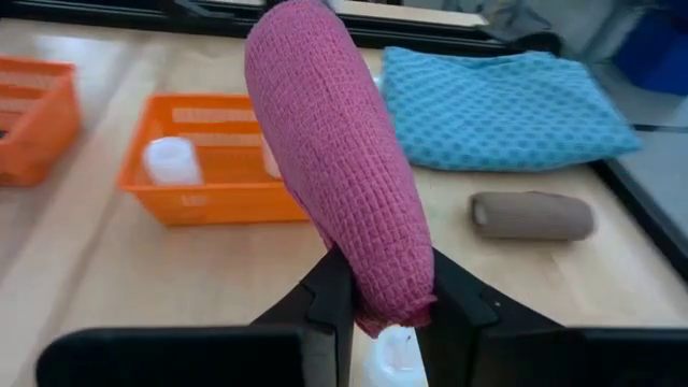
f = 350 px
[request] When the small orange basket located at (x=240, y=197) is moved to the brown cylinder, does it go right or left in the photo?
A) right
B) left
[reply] A
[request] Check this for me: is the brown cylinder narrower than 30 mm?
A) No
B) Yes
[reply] A
